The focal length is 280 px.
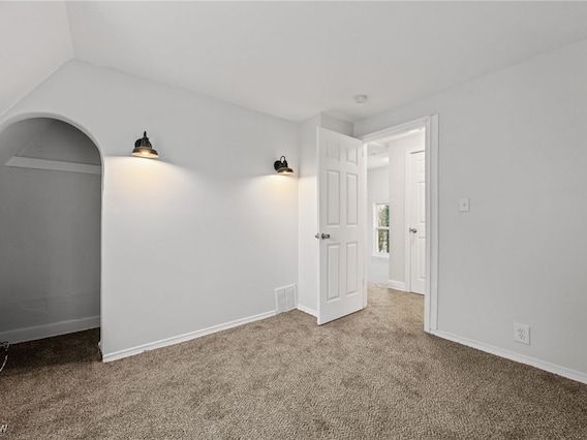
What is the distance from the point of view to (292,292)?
135 inches

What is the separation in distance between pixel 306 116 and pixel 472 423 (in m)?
3.04

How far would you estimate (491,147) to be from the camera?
7.97ft

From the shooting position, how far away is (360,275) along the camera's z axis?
11.2ft

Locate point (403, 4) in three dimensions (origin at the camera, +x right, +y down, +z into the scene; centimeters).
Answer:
(63, -123, 164)

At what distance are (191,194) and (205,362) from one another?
1452 mm

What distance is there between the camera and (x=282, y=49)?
2.04m

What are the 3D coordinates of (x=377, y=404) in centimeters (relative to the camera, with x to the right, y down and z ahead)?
(50, 110, 171)

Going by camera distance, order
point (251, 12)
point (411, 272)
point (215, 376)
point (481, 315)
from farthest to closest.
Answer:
point (411, 272), point (481, 315), point (215, 376), point (251, 12)

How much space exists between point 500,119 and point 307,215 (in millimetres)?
1990

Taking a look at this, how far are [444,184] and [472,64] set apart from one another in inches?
38.8

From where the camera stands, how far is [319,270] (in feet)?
9.57

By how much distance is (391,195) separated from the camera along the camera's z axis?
15.4 ft

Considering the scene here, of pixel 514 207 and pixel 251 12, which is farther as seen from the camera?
pixel 514 207

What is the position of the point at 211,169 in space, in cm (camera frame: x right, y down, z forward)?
(-82, -50, 275)

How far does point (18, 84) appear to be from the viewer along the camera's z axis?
1719mm

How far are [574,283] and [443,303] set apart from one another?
0.92m

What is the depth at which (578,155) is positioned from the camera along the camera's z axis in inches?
80.7

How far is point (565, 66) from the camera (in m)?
2.10

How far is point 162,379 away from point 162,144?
1.88 meters

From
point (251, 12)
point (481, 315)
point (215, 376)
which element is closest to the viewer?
point (251, 12)

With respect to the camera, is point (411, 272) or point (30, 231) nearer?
point (30, 231)

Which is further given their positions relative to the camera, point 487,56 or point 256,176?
point 256,176
